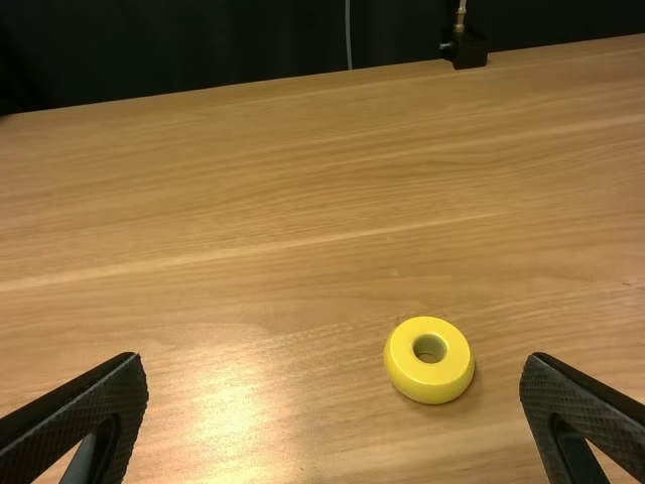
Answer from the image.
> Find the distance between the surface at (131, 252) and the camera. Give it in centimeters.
Roughly 31.9 cm
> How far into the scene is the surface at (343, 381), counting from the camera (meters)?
Roughly 0.223 m
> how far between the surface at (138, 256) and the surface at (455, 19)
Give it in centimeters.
Roughly 53.1 cm
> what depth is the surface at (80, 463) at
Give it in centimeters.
Roughly 6.3 cm
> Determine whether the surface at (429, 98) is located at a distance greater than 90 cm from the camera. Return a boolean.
False
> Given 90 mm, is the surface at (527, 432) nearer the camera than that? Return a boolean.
False
